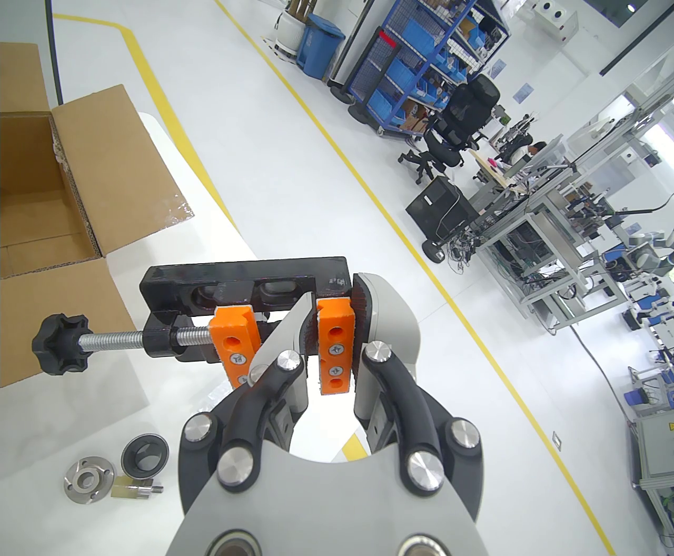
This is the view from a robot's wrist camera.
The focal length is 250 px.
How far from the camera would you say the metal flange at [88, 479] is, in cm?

About 29.9 cm

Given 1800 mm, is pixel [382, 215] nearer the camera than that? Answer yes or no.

No

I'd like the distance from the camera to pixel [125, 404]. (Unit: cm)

About 35.6 cm

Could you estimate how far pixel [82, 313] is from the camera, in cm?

About 25.4 cm

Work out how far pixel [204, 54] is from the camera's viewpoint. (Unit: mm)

About 2375 mm

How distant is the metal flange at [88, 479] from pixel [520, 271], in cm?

About 424.8 cm

